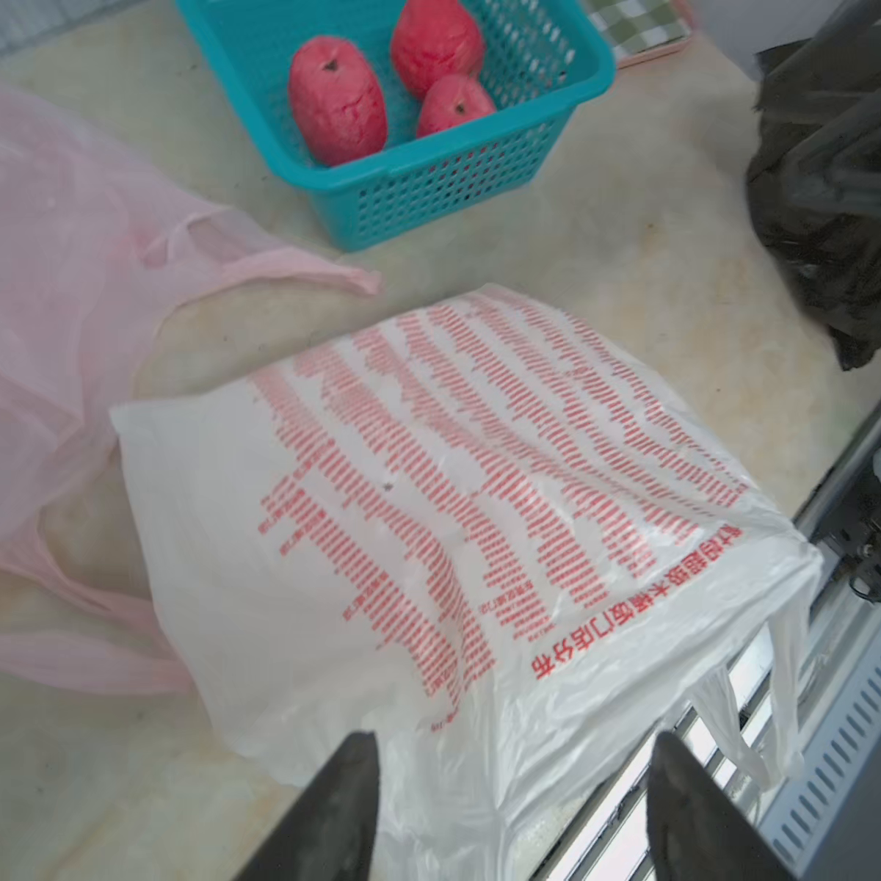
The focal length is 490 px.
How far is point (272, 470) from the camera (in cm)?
23.6
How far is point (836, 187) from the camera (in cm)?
15.7
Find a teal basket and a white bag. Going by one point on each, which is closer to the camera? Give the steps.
Teal basket: pixel (375, 197), depth ≈ 34.4 cm
White bag: pixel (463, 548), depth ≈ 19.9 cm
Comparison: 19.9 < 34.4
Closer: white bag
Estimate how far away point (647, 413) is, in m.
0.25
